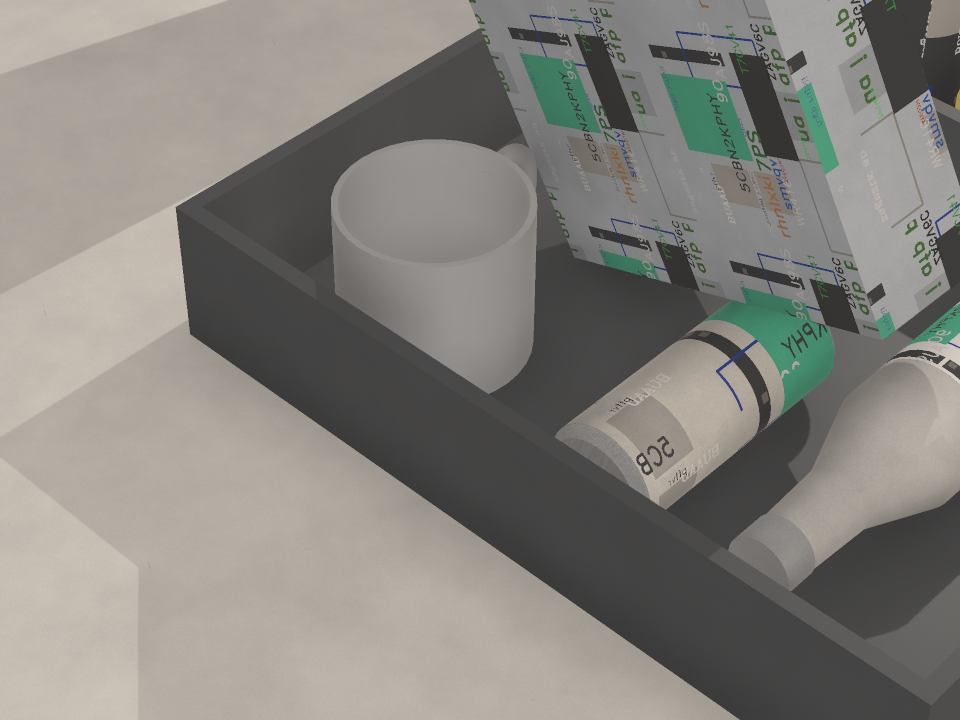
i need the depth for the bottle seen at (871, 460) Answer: The camera is 87.3 cm from the bottle seen at (871, 460).
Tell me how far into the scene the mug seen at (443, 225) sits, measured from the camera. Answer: Depth: 100.8 cm.
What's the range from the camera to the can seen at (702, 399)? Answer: Estimated at 89.8 cm.
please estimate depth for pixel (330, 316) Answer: It's about 90.7 cm away.
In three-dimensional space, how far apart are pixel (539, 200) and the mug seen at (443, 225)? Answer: Straight line: 8.3 cm.
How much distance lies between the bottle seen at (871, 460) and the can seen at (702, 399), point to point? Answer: roughly 7.4 cm
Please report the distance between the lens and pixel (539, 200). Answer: Its depth is about 107.5 cm.
